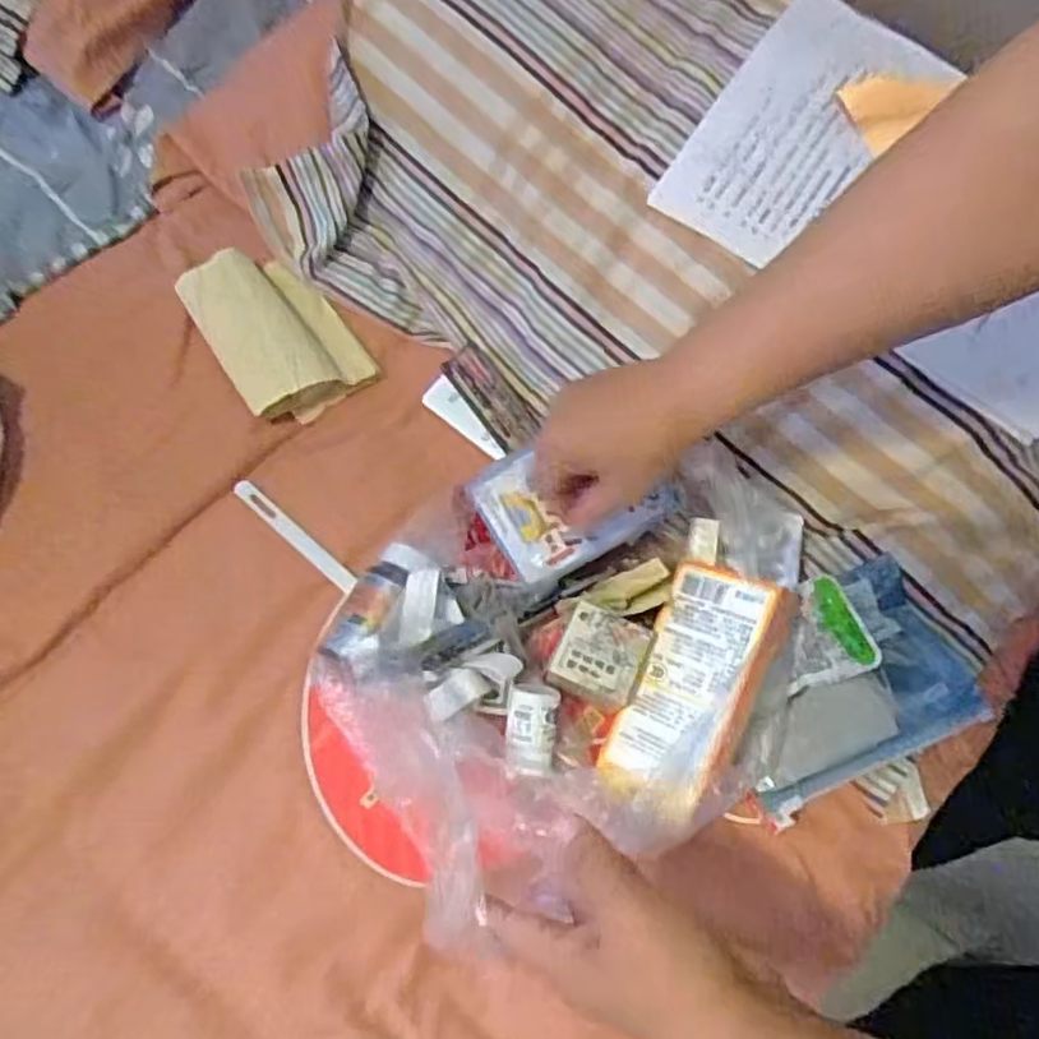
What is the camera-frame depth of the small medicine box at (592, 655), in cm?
51.8
